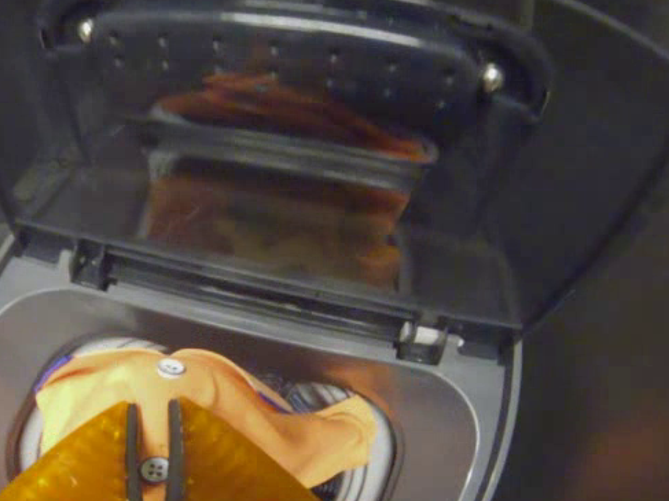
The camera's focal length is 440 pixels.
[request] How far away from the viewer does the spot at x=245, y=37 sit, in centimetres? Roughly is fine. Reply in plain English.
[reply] The spot at x=245, y=37 lies at roughly 13 centimetres from the camera.
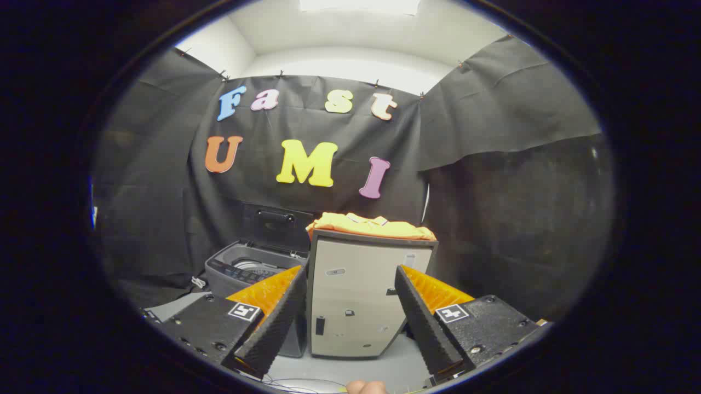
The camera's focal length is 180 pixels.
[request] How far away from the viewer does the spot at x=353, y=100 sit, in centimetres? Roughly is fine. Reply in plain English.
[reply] The spot at x=353, y=100 lies at roughly 108 centimetres from the camera.
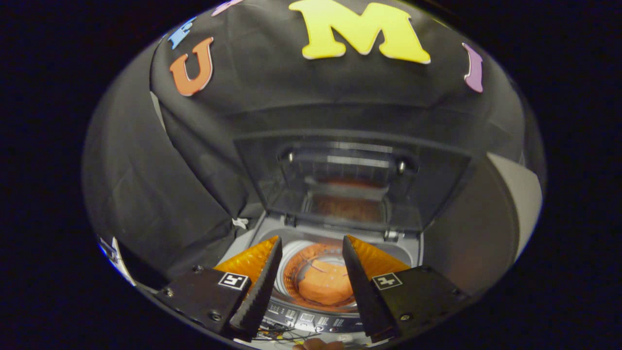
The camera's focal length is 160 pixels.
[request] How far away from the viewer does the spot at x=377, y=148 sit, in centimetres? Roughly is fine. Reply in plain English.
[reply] The spot at x=377, y=148 lies at roughly 17 centimetres from the camera.
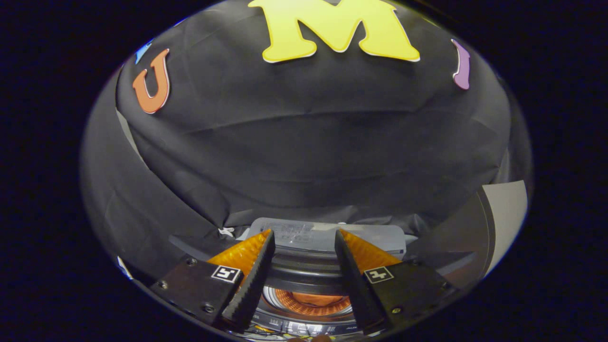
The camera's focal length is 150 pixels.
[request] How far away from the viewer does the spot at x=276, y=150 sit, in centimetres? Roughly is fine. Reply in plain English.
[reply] The spot at x=276, y=150 lies at roughly 44 centimetres from the camera.
